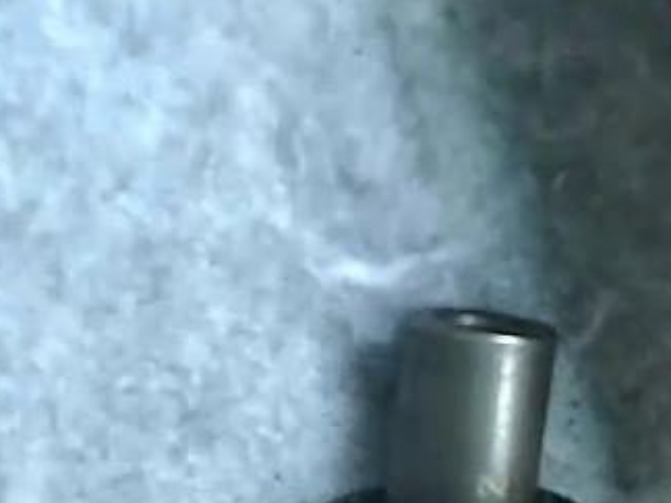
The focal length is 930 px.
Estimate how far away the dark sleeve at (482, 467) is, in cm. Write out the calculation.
Real size ≈ 1.8 cm
Opposite edges: (383, 455), (537, 475)
Size in the image = √((537 - 383)² + (475 - 455)²) = 155 px
Distance from the camera = focal length · real size / size in the image = 930 · 1.8 / 155 = 10.8 cm
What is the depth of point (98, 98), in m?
0.107
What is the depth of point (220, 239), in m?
0.111
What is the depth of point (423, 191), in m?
0.112
